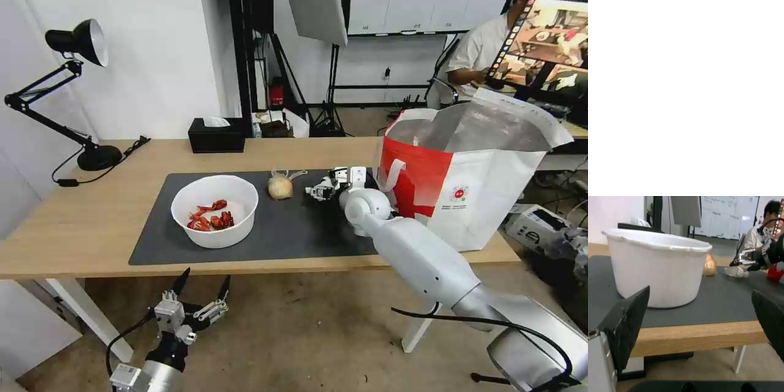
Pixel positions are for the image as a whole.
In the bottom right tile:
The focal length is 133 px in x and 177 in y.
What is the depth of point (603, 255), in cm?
49.4
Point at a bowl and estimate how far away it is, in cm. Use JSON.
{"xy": [657, 269], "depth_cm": 21.4}
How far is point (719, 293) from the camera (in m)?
0.354
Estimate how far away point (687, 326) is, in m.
0.226
